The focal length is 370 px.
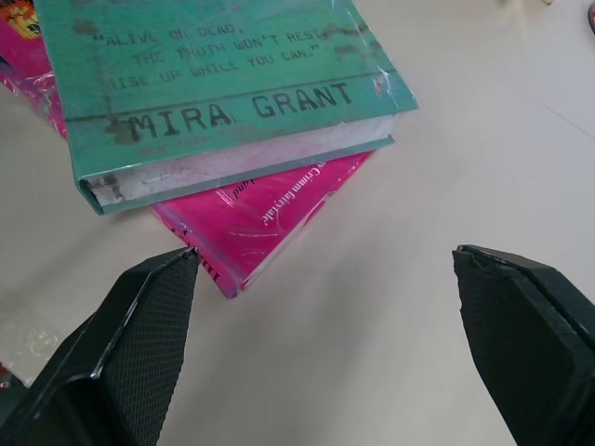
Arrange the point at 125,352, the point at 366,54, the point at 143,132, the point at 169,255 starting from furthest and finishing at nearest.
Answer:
the point at 366,54 > the point at 143,132 > the point at 169,255 > the point at 125,352

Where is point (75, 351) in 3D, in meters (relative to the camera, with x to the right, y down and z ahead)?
(-0.035, 0.021, 0.059)

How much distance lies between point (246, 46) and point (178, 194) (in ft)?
0.265

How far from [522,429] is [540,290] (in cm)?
2.7

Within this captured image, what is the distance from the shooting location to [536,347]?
0.211ft

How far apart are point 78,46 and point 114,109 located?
0.125 ft

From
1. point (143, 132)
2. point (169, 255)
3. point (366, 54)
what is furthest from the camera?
point (366, 54)

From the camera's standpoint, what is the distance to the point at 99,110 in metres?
0.140

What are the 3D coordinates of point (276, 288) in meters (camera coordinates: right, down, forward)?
(-0.007, 0.030, 0.167)

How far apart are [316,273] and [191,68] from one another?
0.358 ft

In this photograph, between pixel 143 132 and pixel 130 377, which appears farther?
pixel 143 132

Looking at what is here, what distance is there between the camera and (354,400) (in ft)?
0.492

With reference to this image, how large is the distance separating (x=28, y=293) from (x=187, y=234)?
6.4 centimetres

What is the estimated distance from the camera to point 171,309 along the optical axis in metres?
0.080

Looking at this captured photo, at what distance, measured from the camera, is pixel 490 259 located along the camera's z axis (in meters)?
0.084

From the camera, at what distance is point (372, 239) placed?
7.46 inches

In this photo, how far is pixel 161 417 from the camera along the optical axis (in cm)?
7.3

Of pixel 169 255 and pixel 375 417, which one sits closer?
pixel 169 255

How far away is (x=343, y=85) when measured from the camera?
183 mm

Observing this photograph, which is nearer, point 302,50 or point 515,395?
point 515,395

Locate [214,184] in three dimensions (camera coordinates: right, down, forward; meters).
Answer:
(-0.034, -0.017, 0.161)

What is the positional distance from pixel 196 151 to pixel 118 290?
0.082 m

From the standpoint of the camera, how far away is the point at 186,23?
0.566 ft
